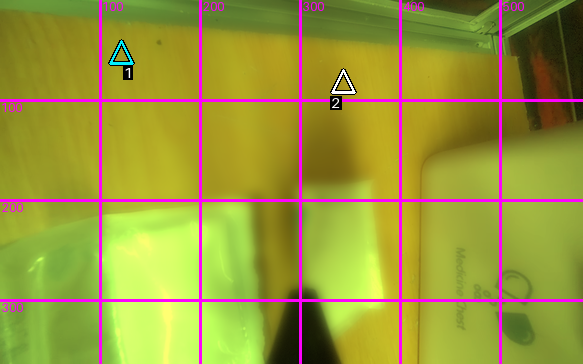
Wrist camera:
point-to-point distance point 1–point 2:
14.4 centimetres.
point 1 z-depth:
10.6 centimetres.
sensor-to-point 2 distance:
16.8 centimetres.
